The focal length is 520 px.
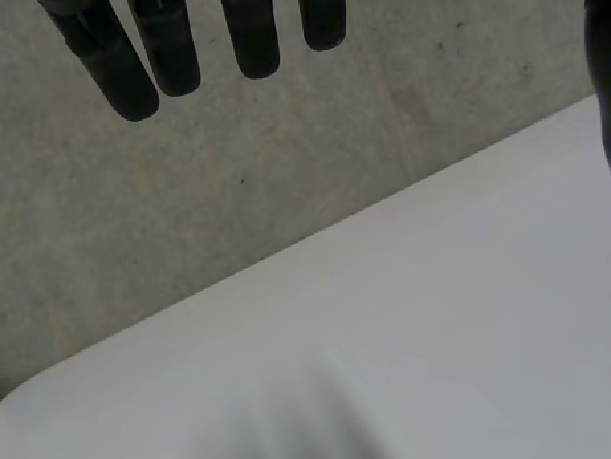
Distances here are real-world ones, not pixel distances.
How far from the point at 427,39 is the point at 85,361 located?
1.866 ft

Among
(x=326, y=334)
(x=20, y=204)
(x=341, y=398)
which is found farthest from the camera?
(x=20, y=204)

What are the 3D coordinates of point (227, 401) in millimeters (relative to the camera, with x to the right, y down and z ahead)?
(-57, 125, 383)

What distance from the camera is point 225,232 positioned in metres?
0.65

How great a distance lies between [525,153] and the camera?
2.025ft

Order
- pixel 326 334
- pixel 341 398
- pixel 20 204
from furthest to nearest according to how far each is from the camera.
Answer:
pixel 20 204 > pixel 326 334 > pixel 341 398

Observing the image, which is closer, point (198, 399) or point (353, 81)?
point (198, 399)

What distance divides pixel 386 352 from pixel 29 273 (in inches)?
17.35

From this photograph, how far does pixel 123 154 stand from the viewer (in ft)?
1.98

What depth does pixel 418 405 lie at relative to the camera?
0.30m

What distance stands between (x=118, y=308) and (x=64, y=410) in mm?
164

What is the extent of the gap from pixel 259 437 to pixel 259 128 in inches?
15.75

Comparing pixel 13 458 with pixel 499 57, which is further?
pixel 499 57

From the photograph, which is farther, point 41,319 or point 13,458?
point 41,319

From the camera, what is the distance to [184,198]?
62.9 centimetres

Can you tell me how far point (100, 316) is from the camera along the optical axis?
2.059ft

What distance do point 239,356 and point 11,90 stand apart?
1.257ft

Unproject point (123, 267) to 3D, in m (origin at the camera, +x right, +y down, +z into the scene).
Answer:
(-0.214, 0.045, 0.625)

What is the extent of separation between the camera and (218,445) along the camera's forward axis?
33.7 cm

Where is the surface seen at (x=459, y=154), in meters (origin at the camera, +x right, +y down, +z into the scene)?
(0.212, -0.104, 0.709)

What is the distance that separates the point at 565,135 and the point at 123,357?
56.7cm

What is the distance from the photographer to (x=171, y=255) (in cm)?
63.6

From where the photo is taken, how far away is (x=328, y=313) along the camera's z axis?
445 millimetres
